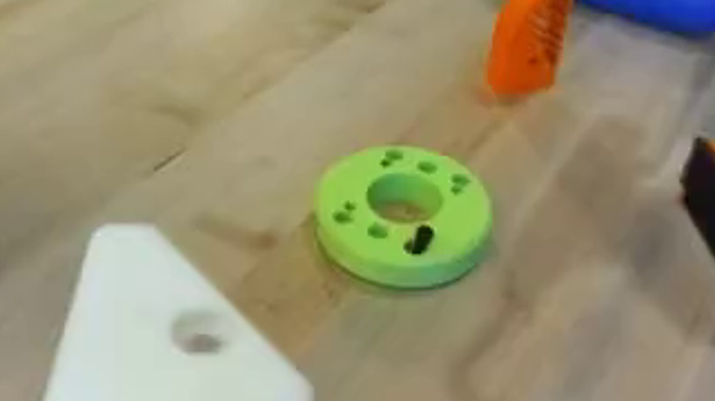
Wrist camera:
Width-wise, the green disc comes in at nine centimetres.
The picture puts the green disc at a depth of forty-three centimetres.
